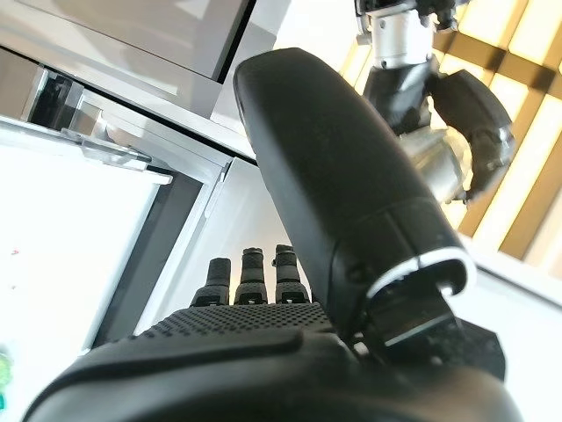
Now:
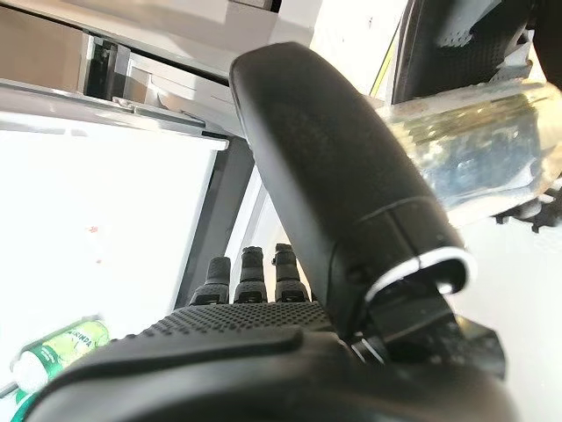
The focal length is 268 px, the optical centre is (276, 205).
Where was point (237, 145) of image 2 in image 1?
[181, 180]
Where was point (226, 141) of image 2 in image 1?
[170, 177]
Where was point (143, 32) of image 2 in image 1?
[101, 76]
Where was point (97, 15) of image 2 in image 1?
[57, 55]
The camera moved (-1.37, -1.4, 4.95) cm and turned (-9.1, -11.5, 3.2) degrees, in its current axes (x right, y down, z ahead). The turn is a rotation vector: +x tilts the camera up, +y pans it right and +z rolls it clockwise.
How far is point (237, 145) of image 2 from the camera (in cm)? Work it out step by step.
Match in image 1: (181, 180)
Lens distortion: small
Without the rotation = (181, 180) rotated by (9.1, 11.5, -3.2) degrees = (234, 142)
Parallax in x = 234 − 237 = -3 px, too small to triangulate
Depth by eye ≈ 38.0 cm
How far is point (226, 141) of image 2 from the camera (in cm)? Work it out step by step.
Match in image 1: (170, 177)
Lens distortion: small
Without the rotation = (170, 177) rotated by (9.1, 11.5, -3.2) degrees = (224, 140)
Parallax in x = 224 − 226 = -2 px, too small to triangulate
Depth by eye ≈ 36.6 cm
